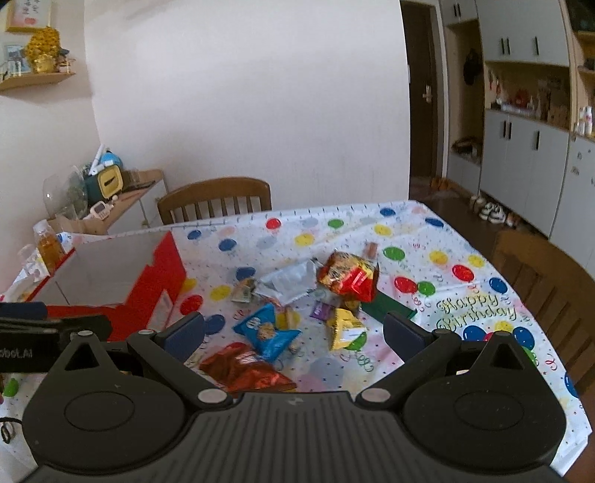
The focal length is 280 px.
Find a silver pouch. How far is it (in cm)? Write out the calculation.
Pixel: (288, 281)
Edge pixels: (260, 296), (316, 273)
Apparent size = √((316 - 260)² + (296 - 273)²) = 61 px
Real size ≈ 8.9 cm
Depth = focal length · real size / apparent size = 280 · 8.9 / 61 = 40.9 cm
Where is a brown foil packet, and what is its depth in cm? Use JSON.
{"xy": [242, 372], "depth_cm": 28.0}
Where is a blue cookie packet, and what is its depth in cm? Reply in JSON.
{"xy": [266, 331], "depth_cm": 35.0}
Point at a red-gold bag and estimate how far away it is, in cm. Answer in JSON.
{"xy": [348, 275], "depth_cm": 39.9}
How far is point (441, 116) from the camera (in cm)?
246.6
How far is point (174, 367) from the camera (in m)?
0.066
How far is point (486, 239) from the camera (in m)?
1.816
